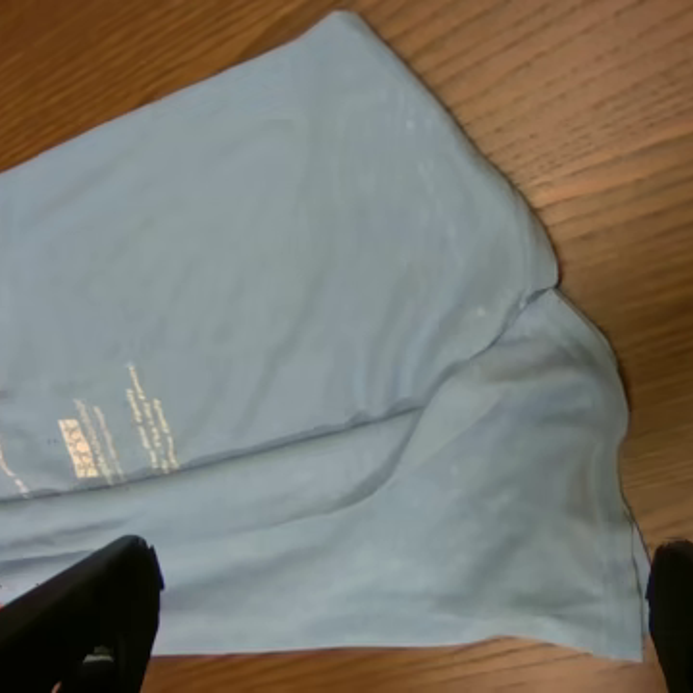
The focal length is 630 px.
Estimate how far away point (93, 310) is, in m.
0.373
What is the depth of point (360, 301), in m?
0.321
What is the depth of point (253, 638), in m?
0.386
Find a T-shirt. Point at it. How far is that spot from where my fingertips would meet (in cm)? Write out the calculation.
Where the fingertips would meet: at (401, 573), depth ~ 9.5 cm
T-shirt: at (235, 330), depth ~ 34.7 cm
Ahead = object depth - fingertip depth = 34.7 - 9.5 = 25.2 cm
Right of the fingertips ~ -9.2 cm
Down from the fingertips ~ -4.3 cm
Total distance = sqrt(ahead**2 + right**2 + down**2) = sqrt(25.2**2 + (-9.2)**2 + (-4.3)**2) = 27.2 cm
